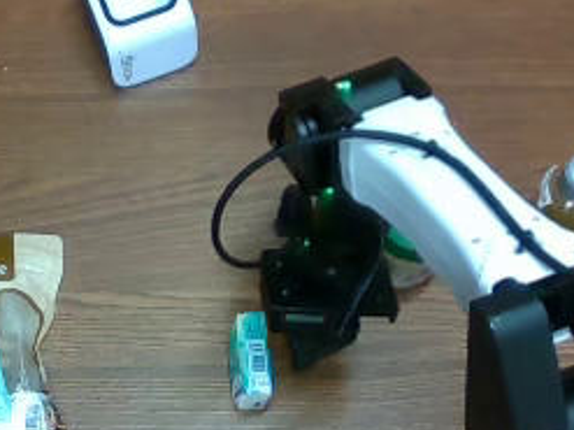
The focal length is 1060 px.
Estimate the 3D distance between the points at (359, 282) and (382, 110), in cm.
16.2
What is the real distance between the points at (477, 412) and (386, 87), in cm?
22.4
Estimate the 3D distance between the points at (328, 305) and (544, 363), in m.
0.284
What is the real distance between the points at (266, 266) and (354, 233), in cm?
9.5
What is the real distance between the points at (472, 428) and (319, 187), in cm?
20.7
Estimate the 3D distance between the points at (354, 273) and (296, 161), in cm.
10.8
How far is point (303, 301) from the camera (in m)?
0.796
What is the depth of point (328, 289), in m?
0.782
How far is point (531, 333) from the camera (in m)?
0.511
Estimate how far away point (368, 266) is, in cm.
77.0
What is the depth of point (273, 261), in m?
0.824
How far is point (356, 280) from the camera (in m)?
0.776
